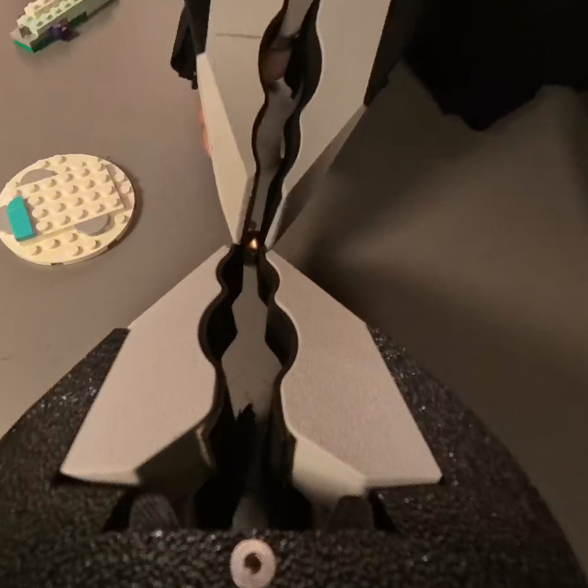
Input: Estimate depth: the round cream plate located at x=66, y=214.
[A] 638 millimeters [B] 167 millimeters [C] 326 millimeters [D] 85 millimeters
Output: [B] 167 millimeters
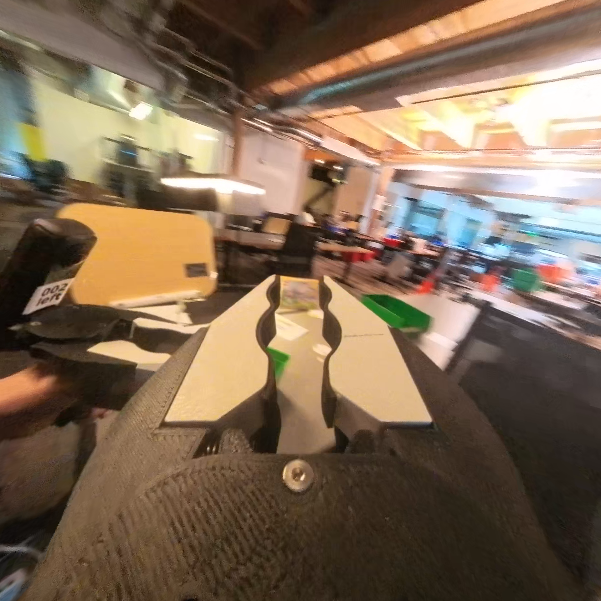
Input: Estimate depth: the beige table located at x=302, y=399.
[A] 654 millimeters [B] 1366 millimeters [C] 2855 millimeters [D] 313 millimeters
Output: [A] 654 millimeters
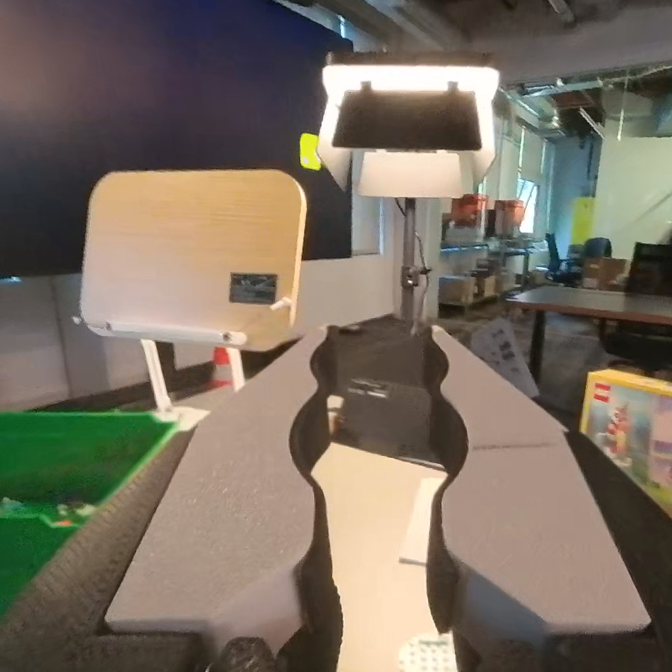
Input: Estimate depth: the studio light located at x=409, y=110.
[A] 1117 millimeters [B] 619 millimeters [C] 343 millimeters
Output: [B] 619 millimeters
